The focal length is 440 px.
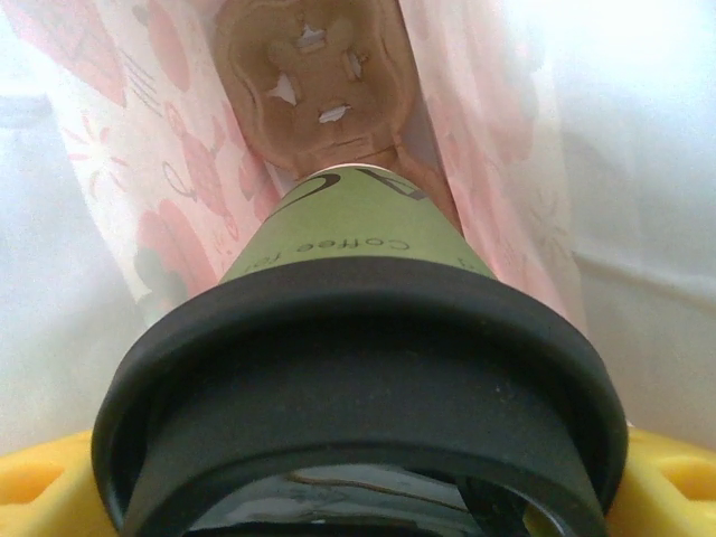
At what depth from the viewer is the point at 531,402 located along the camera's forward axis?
0.060m

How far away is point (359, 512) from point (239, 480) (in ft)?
0.071

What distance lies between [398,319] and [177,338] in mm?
30

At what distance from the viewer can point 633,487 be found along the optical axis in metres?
0.067

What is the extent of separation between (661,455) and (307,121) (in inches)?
9.74

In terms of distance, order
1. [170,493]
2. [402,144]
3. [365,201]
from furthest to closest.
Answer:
1. [402,144]
2. [365,201]
3. [170,493]

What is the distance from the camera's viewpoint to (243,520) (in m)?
0.063

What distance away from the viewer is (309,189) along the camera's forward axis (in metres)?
0.119

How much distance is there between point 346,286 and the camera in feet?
0.186

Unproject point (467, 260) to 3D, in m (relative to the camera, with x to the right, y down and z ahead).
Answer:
(0.021, -0.003, 0.084)

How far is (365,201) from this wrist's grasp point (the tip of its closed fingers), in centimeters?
5.2

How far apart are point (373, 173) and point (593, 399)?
0.086 meters

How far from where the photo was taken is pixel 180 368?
6.3 centimetres

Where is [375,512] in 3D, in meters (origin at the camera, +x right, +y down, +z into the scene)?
(0.002, 0.035, 0.064)

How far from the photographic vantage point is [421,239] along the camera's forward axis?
0.081 metres

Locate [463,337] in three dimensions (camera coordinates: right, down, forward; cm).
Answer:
(1.5, 0.9, 6.2)

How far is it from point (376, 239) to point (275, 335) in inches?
0.98

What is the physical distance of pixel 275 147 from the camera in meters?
0.261

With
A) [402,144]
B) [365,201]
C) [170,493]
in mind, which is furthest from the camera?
[402,144]

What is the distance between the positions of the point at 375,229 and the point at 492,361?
0.106 feet

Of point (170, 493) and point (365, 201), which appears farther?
point (365, 201)

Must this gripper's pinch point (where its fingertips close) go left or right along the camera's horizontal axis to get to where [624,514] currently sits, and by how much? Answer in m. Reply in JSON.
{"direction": "right", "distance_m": 0.034}

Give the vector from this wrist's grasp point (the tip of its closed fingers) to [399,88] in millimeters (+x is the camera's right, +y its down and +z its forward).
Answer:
(23, -142, 160)

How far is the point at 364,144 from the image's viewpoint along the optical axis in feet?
0.882

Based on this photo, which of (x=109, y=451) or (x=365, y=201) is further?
(x=365, y=201)

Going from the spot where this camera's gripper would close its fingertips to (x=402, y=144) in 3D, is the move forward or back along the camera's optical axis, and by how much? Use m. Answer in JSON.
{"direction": "forward", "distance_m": 0.171}
